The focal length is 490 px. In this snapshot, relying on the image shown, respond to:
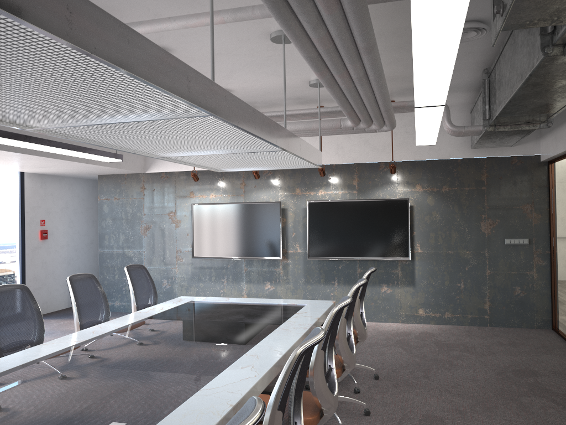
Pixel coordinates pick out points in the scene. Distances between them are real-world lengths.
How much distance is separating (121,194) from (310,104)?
401 cm

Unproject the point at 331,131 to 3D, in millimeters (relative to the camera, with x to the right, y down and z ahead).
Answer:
(642, -1068, 6507)

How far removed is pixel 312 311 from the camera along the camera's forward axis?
488 centimetres

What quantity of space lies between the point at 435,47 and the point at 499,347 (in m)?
5.07

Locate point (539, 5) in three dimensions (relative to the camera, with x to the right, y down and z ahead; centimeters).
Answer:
(122, -99, 233)

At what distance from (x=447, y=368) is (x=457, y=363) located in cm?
23

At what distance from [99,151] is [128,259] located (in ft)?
11.5

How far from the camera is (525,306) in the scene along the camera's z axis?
7202 mm

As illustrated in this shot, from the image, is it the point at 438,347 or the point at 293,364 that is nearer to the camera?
the point at 293,364

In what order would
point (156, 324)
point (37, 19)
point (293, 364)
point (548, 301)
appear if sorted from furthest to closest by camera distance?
1. point (548, 301)
2. point (156, 324)
3. point (293, 364)
4. point (37, 19)

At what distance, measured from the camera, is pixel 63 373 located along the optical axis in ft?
9.93

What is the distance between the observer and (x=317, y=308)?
5022mm

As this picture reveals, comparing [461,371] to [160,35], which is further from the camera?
[461,371]

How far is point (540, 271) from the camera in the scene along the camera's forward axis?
715cm

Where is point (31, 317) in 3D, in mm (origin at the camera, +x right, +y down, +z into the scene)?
(-2121, 889, 4138)

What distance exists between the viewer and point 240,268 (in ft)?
27.5

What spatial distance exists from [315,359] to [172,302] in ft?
9.64

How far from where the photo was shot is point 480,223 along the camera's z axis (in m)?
7.37

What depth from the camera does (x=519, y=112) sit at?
478 centimetres

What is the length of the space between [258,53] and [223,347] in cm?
294

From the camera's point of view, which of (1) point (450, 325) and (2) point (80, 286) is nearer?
(2) point (80, 286)

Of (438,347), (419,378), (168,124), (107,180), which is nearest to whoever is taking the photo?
(168,124)

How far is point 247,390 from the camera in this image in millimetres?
2670
